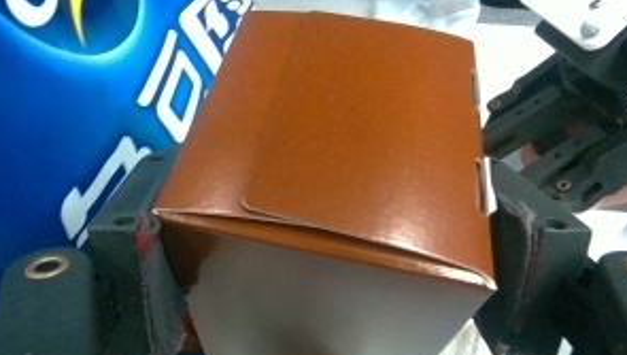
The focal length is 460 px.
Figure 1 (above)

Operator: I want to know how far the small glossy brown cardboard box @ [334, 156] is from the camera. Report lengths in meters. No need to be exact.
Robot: 0.08
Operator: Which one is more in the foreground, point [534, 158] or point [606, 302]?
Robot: point [606, 302]
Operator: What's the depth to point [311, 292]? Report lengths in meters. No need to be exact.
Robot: 0.08
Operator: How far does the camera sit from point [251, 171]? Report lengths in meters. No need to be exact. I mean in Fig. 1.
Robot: 0.08
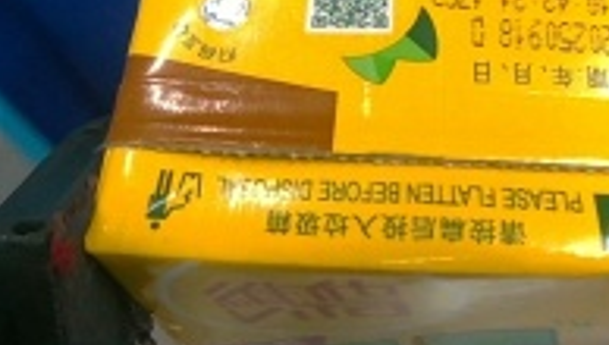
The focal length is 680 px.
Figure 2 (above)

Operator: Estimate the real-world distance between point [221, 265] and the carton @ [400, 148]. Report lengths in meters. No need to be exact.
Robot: 0.02
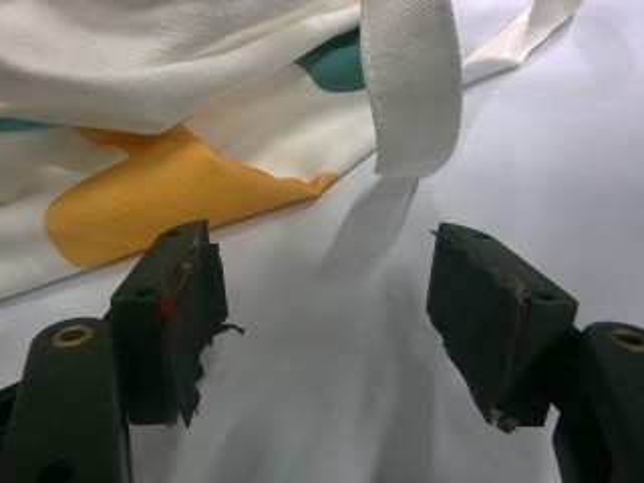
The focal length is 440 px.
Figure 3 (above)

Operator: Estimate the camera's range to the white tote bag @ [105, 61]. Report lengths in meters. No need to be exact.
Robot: 0.11
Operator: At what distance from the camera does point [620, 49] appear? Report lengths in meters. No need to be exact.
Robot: 0.23
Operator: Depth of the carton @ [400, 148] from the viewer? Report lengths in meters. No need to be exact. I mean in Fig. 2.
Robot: 0.07
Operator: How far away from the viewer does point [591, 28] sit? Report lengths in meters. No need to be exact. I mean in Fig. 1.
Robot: 0.18
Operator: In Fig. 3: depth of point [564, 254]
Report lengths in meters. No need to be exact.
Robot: 0.15
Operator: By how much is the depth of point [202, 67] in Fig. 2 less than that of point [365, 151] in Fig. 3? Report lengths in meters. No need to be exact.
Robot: 0.10
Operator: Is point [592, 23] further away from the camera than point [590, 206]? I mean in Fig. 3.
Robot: Yes.
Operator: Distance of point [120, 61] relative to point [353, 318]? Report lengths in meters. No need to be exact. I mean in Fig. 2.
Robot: 0.07
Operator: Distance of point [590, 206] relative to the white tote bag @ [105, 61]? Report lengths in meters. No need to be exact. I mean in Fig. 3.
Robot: 0.16
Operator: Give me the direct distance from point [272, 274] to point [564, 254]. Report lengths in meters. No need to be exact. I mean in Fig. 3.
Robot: 0.09
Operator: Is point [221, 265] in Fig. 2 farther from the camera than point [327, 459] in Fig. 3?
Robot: No.
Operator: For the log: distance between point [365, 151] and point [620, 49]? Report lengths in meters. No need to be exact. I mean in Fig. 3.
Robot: 0.16
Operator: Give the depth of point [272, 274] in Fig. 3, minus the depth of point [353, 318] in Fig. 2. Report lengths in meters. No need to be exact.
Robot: 0.06
